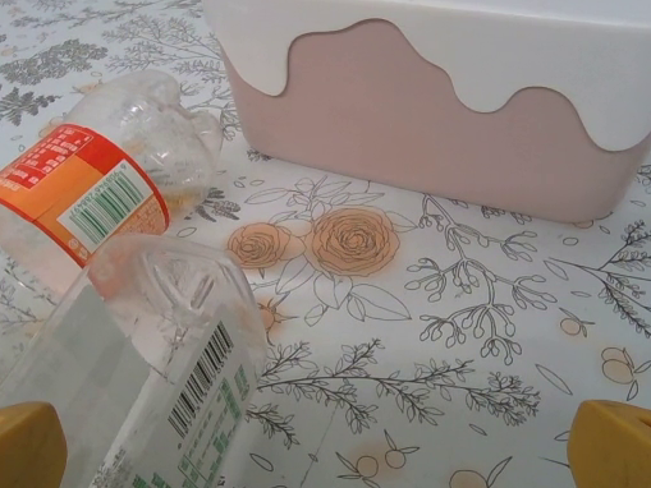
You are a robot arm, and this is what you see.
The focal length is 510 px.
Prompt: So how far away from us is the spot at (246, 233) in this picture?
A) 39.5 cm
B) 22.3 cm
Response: B

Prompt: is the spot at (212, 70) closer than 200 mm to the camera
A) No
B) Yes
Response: A

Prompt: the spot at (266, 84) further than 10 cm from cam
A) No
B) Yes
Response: B

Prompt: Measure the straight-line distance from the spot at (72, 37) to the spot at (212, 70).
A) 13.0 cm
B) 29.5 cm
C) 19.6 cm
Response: A

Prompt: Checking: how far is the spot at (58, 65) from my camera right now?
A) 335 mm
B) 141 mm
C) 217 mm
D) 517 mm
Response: A

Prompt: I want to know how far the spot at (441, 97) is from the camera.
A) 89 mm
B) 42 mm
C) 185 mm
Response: C

